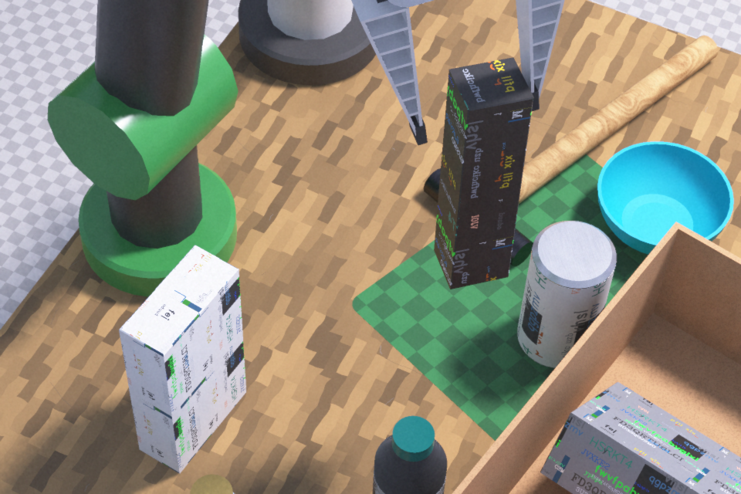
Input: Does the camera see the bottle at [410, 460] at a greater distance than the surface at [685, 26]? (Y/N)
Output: N
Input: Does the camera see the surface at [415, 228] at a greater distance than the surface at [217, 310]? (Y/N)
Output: Y
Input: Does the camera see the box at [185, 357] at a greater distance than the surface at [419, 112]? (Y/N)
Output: Y
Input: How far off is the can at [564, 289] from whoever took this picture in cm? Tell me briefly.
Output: It's about 123.4cm away.
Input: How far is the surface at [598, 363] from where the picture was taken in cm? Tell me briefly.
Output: The surface at [598, 363] sits about 127.9cm away.
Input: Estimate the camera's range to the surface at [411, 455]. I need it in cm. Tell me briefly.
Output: 112.7cm.
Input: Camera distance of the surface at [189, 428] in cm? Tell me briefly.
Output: Its depth is about 123.0cm.
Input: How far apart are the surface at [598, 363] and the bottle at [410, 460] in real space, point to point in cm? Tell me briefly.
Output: About 22.0cm apart.
